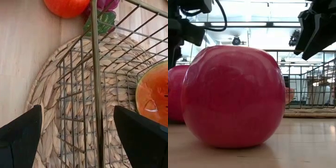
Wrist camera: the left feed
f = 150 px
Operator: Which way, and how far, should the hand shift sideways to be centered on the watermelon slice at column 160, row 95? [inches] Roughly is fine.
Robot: Best guess: 6in to the right.
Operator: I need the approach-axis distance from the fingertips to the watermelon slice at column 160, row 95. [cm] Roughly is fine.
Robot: 13cm.
